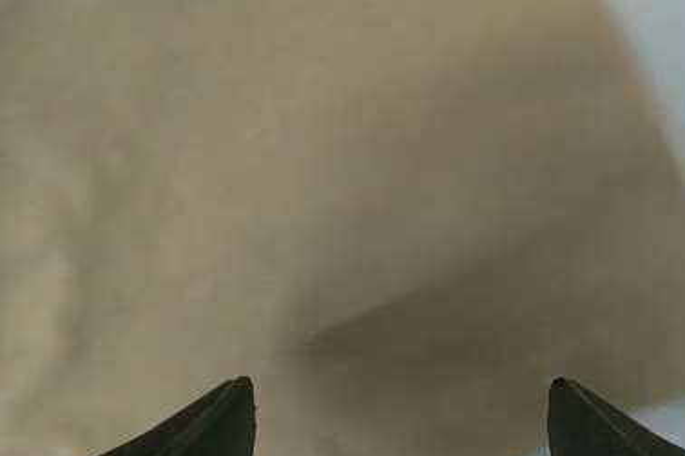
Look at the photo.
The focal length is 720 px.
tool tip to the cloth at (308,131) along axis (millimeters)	41
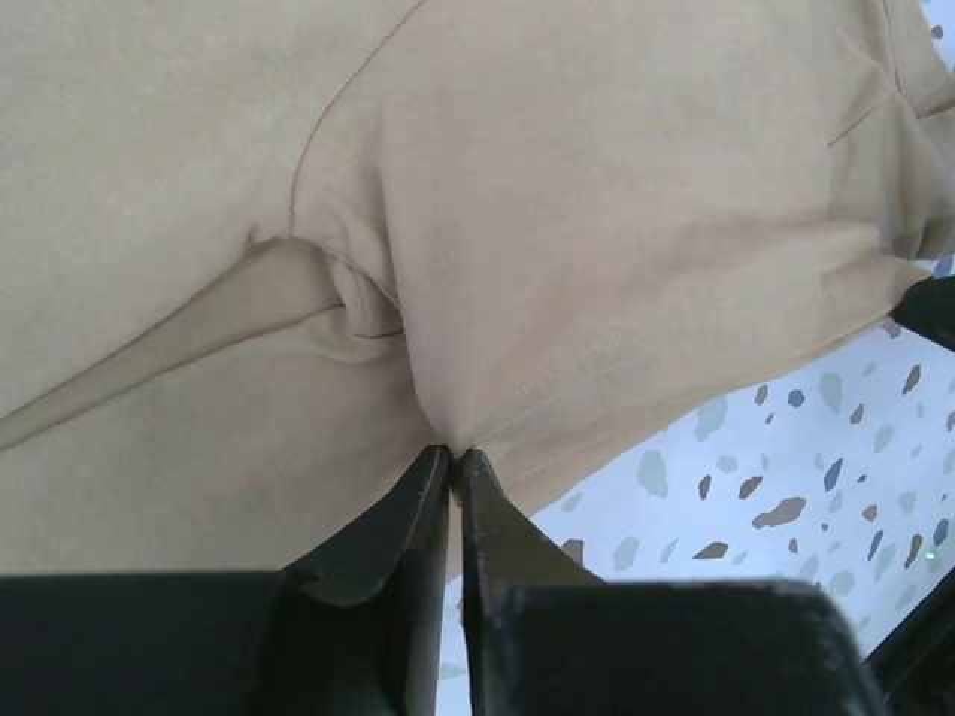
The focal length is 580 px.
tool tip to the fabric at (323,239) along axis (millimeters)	35
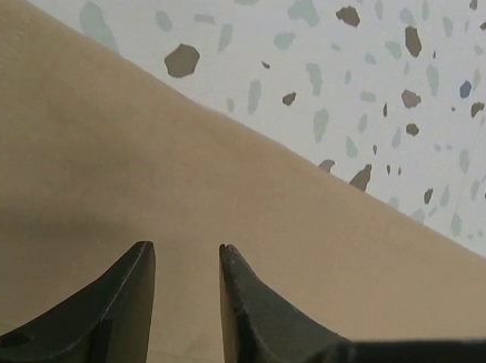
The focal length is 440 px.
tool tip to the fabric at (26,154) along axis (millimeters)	43
